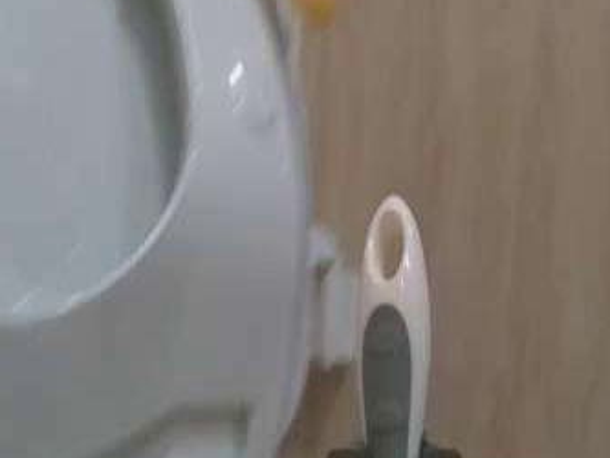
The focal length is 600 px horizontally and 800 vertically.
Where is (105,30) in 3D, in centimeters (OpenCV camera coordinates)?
(-12.9, -9.6, 40.9)

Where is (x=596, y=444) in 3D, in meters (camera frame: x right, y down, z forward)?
(0.282, 0.157, 0.545)

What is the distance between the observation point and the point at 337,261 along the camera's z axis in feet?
2.502

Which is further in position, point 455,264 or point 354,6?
point 354,6

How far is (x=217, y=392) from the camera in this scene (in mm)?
367

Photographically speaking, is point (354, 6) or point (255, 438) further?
point (354, 6)

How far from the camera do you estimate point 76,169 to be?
14.81 inches

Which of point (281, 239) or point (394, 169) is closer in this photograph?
point (281, 239)

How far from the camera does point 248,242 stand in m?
0.373

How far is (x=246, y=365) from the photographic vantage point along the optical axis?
37.0 cm

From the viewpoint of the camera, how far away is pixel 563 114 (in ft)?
2.025

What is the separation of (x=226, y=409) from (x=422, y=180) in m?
0.441

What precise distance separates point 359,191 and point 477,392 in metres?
0.271

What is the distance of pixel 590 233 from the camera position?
0.578 metres

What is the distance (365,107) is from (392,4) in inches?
4.31

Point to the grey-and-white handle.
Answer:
[391,314]

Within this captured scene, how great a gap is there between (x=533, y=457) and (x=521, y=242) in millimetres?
173

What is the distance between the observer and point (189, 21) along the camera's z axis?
15.57 inches
